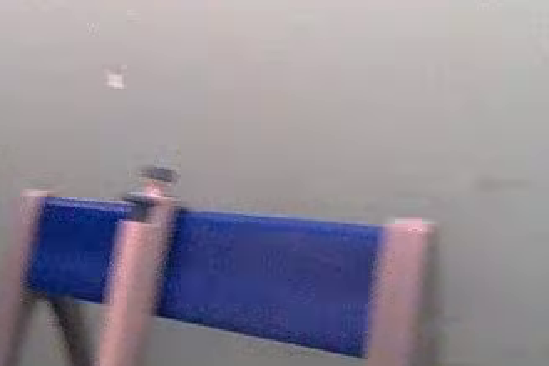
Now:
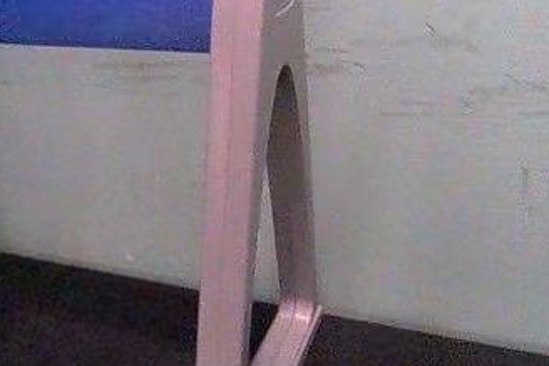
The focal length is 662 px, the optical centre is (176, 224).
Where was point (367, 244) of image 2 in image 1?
out of view
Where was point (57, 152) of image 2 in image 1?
out of view
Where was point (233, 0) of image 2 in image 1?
[387, 323]
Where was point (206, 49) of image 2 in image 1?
[360, 353]
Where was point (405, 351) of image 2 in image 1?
out of view
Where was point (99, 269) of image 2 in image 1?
out of view
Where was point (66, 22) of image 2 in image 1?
[249, 316]
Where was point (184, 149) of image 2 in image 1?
out of view
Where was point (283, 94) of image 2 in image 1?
out of view
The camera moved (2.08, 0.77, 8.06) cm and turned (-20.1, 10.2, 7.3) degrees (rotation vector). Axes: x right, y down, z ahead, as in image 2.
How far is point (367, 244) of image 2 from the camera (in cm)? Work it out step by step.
Match in image 1: out of view, so can't triangulate
Depth: about 41.4 cm
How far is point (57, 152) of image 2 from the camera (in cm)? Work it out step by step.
Match in image 1: out of view, so can't triangulate
Depth: about 48.4 cm
